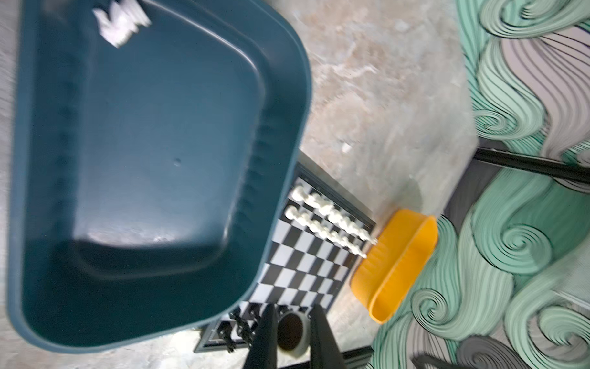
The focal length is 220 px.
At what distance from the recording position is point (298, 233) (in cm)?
30.2

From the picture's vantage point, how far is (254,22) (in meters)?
0.163

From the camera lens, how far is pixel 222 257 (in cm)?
24.8

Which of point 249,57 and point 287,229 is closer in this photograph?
point 249,57

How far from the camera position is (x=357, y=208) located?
0.410 metres

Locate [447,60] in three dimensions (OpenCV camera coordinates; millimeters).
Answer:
(300, -228, 440)

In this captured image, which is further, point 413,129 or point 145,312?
point 413,129

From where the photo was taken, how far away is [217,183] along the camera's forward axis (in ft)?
0.748

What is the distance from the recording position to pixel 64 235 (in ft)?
0.536

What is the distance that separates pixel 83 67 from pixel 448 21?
1.728ft

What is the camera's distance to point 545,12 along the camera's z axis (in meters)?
0.369

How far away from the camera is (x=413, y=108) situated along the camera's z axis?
16.45 inches

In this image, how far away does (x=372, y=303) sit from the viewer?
1.397 ft

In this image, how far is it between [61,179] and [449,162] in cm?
76.4

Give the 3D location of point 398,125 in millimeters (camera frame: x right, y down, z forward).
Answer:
(191, -101, 408)

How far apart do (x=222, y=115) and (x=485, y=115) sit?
733 mm

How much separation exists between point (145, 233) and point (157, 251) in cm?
2.2

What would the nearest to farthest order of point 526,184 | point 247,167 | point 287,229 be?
1. point 247,167
2. point 287,229
3. point 526,184

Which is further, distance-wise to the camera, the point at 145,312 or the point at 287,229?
the point at 287,229

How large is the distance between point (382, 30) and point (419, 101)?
0.575ft

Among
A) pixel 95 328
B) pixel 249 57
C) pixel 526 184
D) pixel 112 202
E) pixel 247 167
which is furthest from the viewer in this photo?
pixel 526 184

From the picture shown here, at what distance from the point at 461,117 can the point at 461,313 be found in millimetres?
539

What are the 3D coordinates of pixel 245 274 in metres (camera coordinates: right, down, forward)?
(-0.052, 0.088, 0.224)
